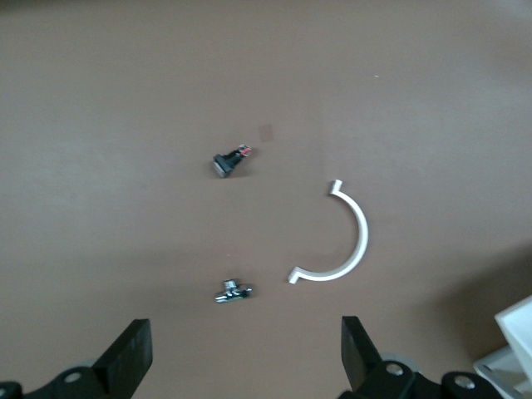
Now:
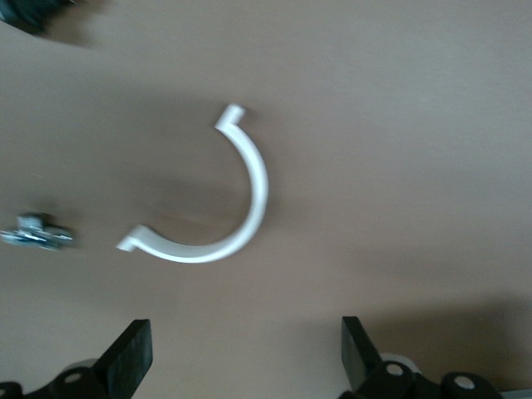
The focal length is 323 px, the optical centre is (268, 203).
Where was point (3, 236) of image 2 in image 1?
[216, 298]
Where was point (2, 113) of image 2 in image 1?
[207, 223]
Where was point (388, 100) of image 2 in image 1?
[413, 155]
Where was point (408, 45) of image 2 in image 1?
[412, 127]
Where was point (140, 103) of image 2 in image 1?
[283, 195]
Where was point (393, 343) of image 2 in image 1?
[478, 302]
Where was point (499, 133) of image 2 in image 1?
[477, 154]
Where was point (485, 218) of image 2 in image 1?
[493, 200]
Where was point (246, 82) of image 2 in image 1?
[337, 168]
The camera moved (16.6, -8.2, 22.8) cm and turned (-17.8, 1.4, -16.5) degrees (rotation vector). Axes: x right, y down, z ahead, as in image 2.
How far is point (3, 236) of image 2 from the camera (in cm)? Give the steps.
In image 1: (216, 298)
Lens distortion: small
Without the rotation = (216, 298) rotated by (17.8, -1.4, 16.5) degrees = (200, 178)
Shift in x = 200 - 3 = 197 px
Pixels from centre = 200 - 268 = -68 px
Depth = (focal length * move right - pixels from centre * move ahead) / shift = (323 * 16.6 - (-68) * 22.8) / 197 = (5361.8 - (-1550.4)) / 197 = 6912.2 / 197 = 35.1 cm
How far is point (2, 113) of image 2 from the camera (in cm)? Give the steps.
In image 1: (207, 223)
Lens distortion: small
Without the rotation = (207, 223) rotated by (17.8, -1.4, 16.5) degrees = (208, 102)
Shift in x = 208 - 2 = 206 px
Pixels from centre = 208 - 268 = -60 px
Depth = (focal length * move right - pixels from centre * move ahead) / shift = (323 * 16.6 - (-60) * 22.8) / 206 = (5361.8 - (-1368)) / 206 = 6729.8 / 206 = 32.7 cm
